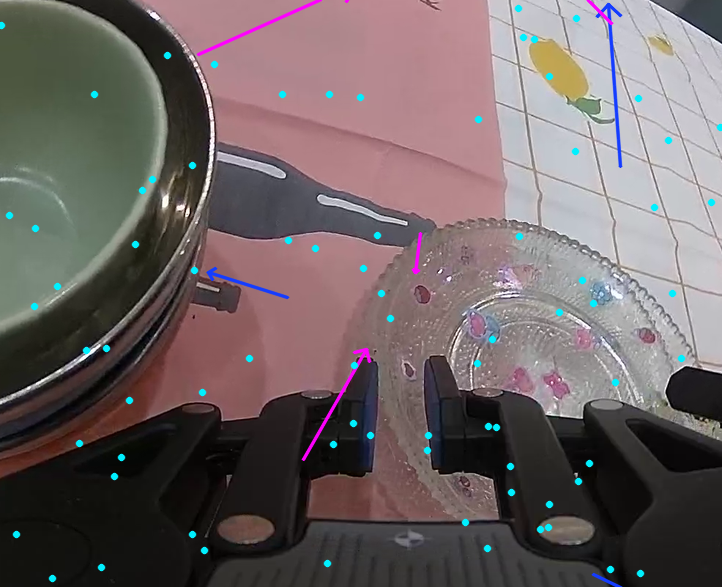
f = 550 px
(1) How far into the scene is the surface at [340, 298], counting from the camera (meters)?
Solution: 0.211 m
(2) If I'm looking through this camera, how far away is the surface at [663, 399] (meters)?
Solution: 0.185 m
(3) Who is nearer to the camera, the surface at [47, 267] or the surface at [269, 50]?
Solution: the surface at [47, 267]
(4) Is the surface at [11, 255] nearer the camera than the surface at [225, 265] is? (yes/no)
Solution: yes
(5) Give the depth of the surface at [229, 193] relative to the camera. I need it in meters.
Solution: 0.219 m
